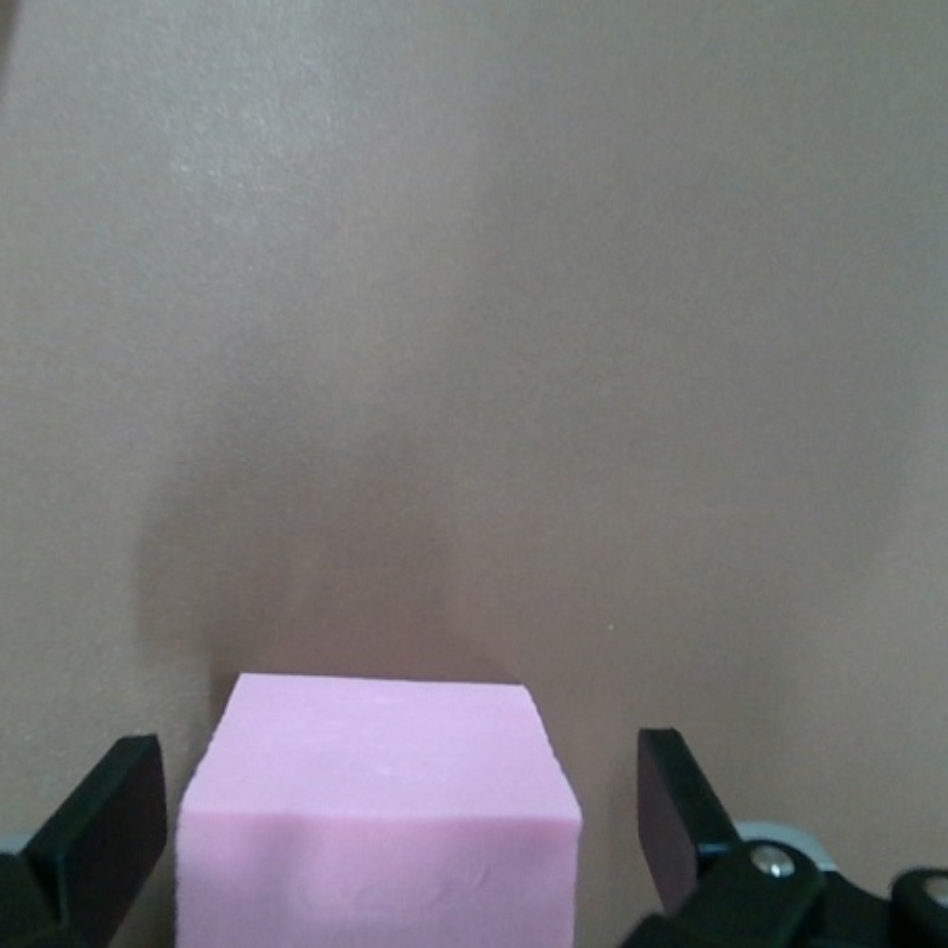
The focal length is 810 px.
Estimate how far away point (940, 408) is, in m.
0.185
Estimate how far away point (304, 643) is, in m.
0.174
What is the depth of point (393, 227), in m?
0.170
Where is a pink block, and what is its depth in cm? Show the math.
Position in the image: (362, 813)
Edge pixels: (181, 810), (578, 810)
Apparent size = 578 - 181 = 397 px
Physical size: about 5.7 cm
Distance from the camera = focal length * physical size / apparent size = 810 * 5.7 / 397 = 11.6 cm
